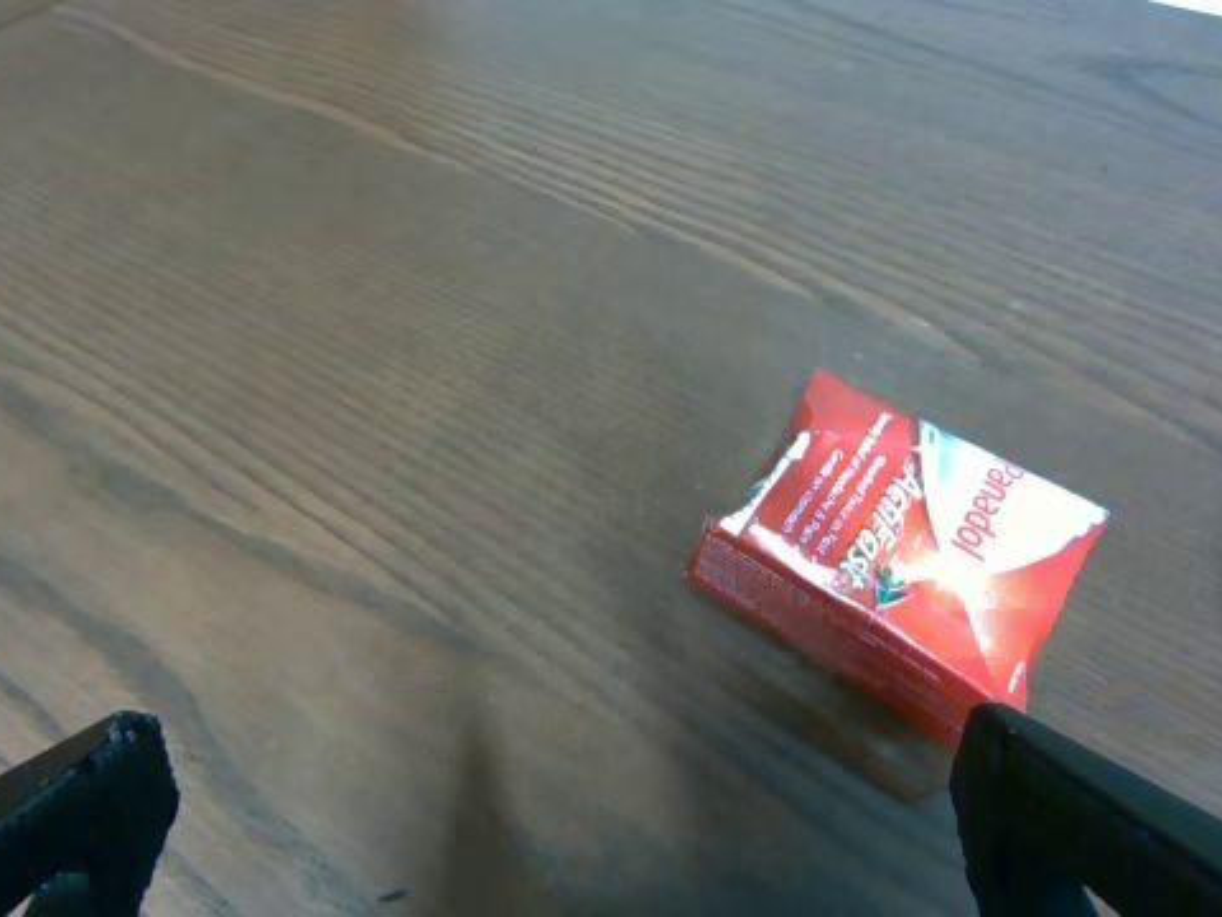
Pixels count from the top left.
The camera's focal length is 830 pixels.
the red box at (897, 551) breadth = 7.5 cm.
